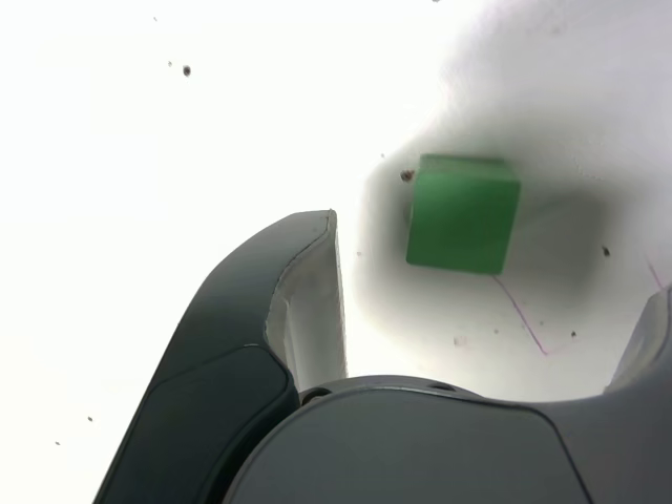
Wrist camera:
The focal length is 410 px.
depth of the spot at pixel (295, 139)
[mm]
204mm
What distance separates the spot at pixel (455, 250) from the camera? [mm]
173mm
More than 30mm between the camera and the spot at pixel (362, 440)?
yes
